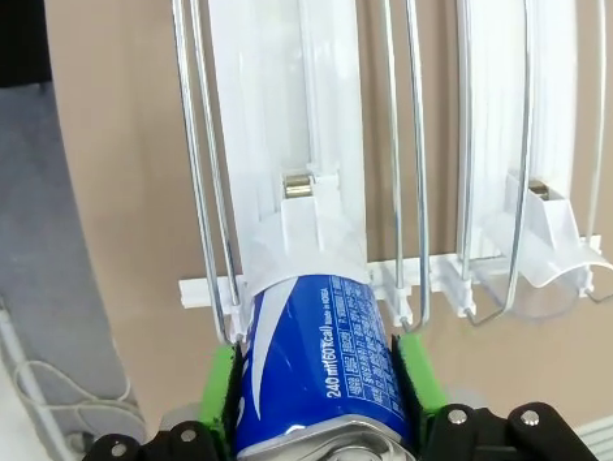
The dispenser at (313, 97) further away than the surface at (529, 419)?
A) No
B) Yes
B) Yes

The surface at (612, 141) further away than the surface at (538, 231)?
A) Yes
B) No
A) Yes

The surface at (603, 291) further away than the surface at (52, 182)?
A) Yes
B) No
B) No

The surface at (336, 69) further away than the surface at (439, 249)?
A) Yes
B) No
B) No

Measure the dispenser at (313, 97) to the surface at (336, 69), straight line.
0.016 m

